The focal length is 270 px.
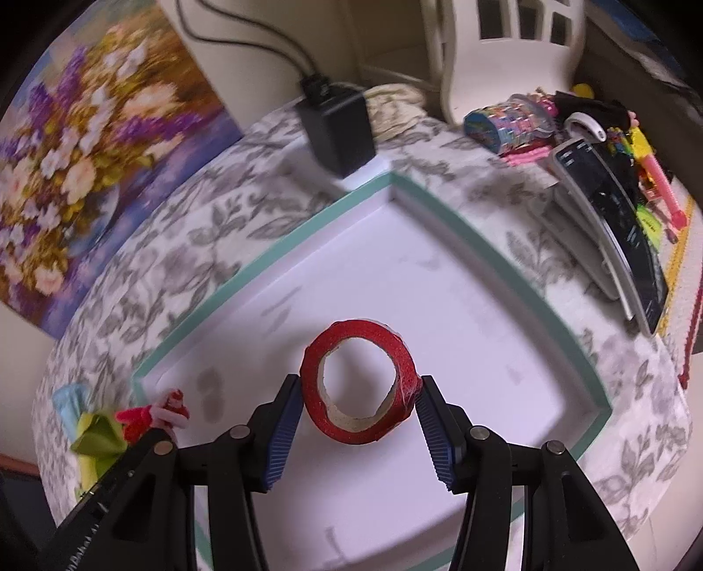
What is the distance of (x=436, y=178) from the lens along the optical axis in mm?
214

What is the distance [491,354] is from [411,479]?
0.09 meters

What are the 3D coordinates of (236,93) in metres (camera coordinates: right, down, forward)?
(-0.186, -0.336, 0.288)

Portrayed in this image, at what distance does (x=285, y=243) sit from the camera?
0.611 feet

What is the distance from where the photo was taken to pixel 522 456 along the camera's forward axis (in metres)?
0.07

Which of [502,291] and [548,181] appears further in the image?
[548,181]

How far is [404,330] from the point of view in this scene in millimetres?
171

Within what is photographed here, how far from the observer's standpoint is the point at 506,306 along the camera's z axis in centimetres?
16.0

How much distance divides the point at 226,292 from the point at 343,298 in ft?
0.29

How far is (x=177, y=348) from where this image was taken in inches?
7.57

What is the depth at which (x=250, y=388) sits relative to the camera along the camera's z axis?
17.9 centimetres

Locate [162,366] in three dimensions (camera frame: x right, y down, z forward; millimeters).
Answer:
(-174, 51, 194)

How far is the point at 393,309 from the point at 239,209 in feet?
0.64

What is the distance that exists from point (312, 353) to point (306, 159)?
0.628ft

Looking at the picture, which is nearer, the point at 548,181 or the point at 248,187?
the point at 548,181

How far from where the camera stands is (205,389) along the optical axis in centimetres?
18.7

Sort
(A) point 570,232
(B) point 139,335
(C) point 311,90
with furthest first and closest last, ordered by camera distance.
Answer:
(B) point 139,335 > (A) point 570,232 > (C) point 311,90

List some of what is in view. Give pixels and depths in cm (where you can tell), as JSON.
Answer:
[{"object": "black adapter", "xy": [336, 125], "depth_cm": 14.9}, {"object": "remote", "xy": [615, 219]}, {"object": "red tape roll", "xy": [359, 424], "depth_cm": 11.8}]
